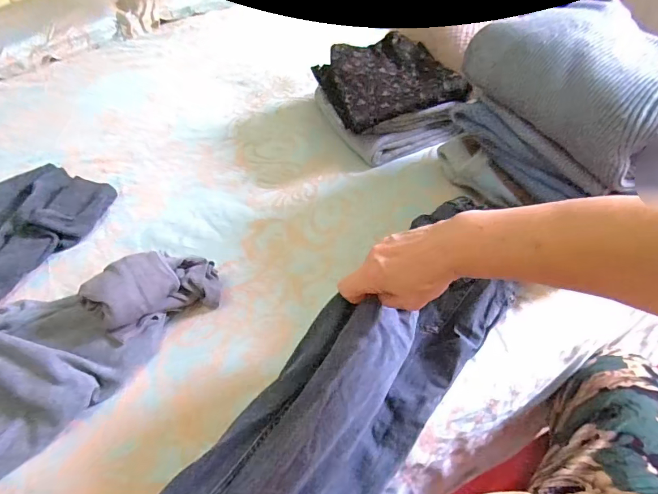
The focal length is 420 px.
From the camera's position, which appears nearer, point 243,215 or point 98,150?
point 243,215

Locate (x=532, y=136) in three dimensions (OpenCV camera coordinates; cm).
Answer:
(28.6, -15.5, 56.8)

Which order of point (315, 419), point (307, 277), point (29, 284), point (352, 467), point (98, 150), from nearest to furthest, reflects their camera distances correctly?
point (315, 419), point (352, 467), point (307, 277), point (29, 284), point (98, 150)

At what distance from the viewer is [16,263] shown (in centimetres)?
79.5

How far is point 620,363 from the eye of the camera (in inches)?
23.43

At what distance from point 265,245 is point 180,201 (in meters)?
0.230

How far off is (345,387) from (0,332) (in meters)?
0.527

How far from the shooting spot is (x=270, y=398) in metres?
0.432

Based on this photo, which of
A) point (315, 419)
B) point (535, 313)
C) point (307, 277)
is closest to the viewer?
point (315, 419)

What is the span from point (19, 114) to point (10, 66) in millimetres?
371

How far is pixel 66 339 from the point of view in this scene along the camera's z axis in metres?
0.629

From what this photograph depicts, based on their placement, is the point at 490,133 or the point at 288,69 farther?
the point at 288,69

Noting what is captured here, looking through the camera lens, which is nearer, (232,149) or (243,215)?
(243,215)

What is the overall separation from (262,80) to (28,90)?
802 millimetres

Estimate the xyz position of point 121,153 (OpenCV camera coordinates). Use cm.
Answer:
(-48.7, -22.0, 102.0)

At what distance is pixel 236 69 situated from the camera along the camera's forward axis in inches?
46.21

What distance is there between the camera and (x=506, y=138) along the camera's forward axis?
2.025 ft

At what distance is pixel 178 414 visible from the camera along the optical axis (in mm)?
574

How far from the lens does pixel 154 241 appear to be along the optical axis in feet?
2.618

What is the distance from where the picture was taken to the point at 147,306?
620 mm

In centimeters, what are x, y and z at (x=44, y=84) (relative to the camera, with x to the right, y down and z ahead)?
(-89.5, -51.4, 137.7)

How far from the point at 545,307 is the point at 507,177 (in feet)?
0.707

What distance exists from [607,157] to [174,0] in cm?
159.4
